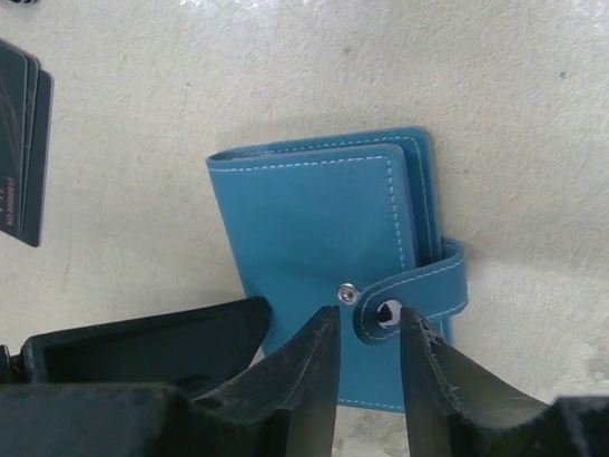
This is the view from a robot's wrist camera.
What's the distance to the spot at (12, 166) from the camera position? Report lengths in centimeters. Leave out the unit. 22.6
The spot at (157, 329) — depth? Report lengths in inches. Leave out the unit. 6.3
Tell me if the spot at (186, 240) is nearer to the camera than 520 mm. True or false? True.
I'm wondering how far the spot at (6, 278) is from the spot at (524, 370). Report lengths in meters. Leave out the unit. 0.249
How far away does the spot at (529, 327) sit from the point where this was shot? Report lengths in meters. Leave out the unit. 0.174
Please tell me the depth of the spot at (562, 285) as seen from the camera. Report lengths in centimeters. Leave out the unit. 16.3
